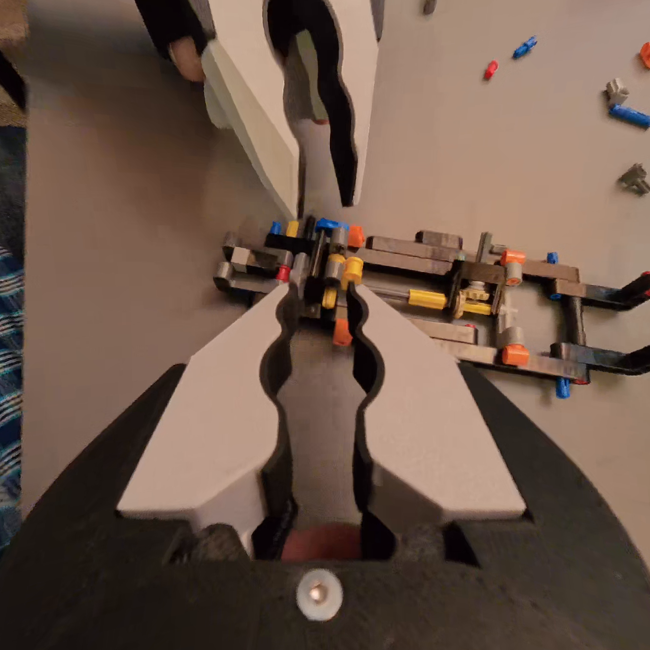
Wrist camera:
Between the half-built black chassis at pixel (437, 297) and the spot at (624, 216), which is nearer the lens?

half-built black chassis at pixel (437, 297)

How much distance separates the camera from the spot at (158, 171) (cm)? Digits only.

20.8

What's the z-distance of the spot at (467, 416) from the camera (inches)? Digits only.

3.2

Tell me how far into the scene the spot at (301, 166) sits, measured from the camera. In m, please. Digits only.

0.152

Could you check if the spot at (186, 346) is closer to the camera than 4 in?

no

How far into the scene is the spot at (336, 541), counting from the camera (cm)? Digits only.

15.3

